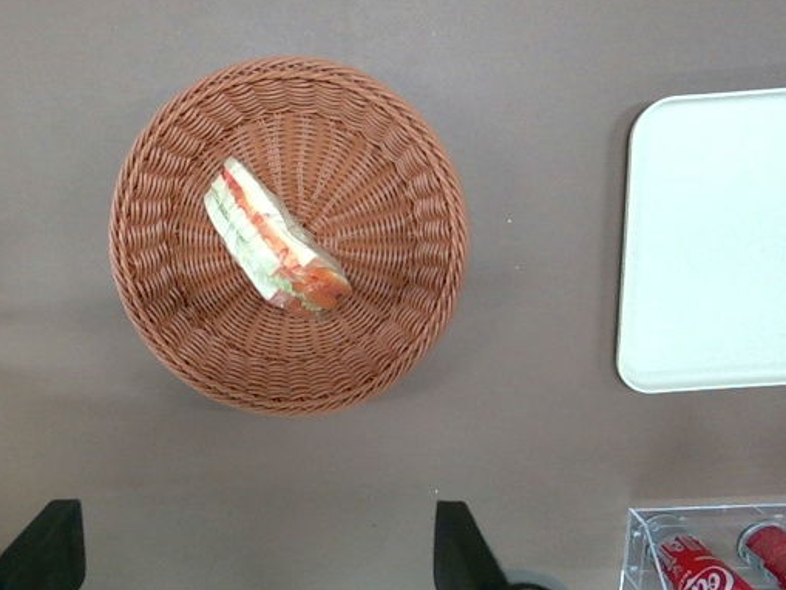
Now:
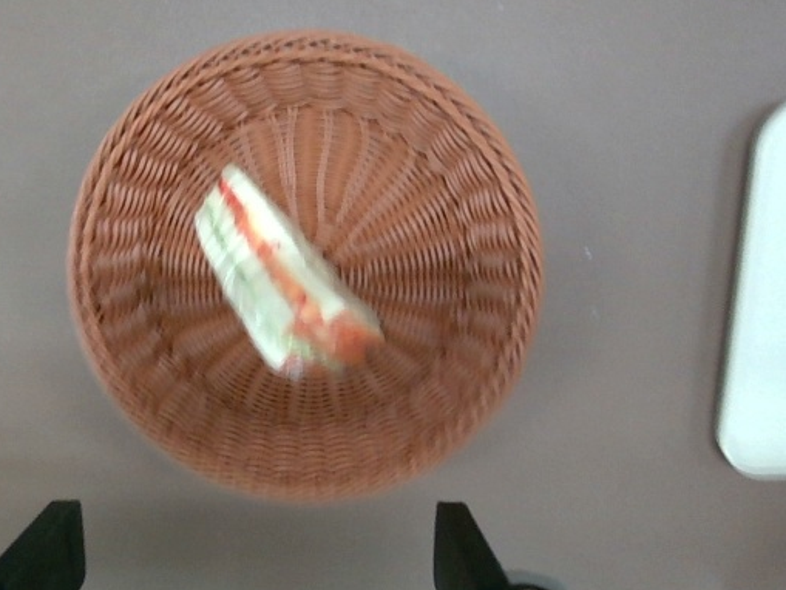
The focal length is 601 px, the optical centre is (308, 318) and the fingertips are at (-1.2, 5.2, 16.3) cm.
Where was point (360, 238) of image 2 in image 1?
[331, 212]
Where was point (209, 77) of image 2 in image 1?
[214, 92]
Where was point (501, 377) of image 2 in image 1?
[439, 315]
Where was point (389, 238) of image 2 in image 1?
[354, 211]
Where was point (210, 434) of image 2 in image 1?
[219, 367]
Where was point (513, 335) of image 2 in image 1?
[447, 283]
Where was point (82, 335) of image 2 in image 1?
[120, 289]
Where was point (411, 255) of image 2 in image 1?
[371, 224]
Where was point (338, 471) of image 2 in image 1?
[318, 393]
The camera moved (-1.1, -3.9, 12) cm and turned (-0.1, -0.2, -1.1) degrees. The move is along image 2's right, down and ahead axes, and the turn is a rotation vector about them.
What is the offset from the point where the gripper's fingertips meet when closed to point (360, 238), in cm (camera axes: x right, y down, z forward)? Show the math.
In image 1: (331, 212)
Lens distortion: small
With the camera's turn undone = (331, 212) rotated by (0.1, 0.2, 1.1) degrees = (335, 211)
Parallax in y = 211 − 238 = -27 px
Pixels from centre = 211 − 318 = -107 px
Depth = (focal length × move down − pixels from centre × move ahead) ÷ parallax = (601 × (-3.9) − (-107) × 12) ÷ (-27) = (-2343.9 − (-1284)) ÷ (-27) = -1059.9 ÷ (-27) = 39.3 cm
Right of the camera = (x − centre x) × depth ÷ focal length = (360 − 308) × 39.3 ÷ 601 = 3.4 cm
Down from the camera = (y − centre y) × depth ÷ focal length = (238 − 318) × 39.3 ÷ 601 = -5.2 cm
Offset = (right, down, depth) − fingertips = (3.4, -5.2, 39.3) − (-1.2, 5.2, 16.3) = (4.6, -10.4, 23.0) cm
Would closing now pinch that exact spot? no
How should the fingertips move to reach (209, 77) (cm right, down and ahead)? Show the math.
In image 1: (214, 92)
Lens distortion: small
With the camera's turn undone = (214, 92) rotated by (0.1, 0.2, 1.1) degrees = (220, 89)
Parallax in y = 89 − 77 = 12 px
Pixels from centre = 89 − 318 = -229 px
Depth = (focal length × move down − pixels from centre × move ahead) ÷ parallax = (601 × (-3.9) − (-229) × 12) ÷ 12 = (-2343.9 − (-2748)) ÷ 12 = 404.1 ÷ 12 = 33.7 cm
Right of the camera = (x − centre x) × depth ÷ focal length = (209 − 308) × 33.7 ÷ 601 = -5.6 cm
Down from the camera = (y − centre y) × depth ÷ focal length = (77 − 318) × 33.7 ÷ 601 = -13.5 cm
Offset = (right, down, depth) − fingertips = (-5.6, -13.5, 33.7) − (-1.2, 5.2, 16.3) = (-4.4, -18.7, 17.4) cm
Would closing now pinch that exact spot? no
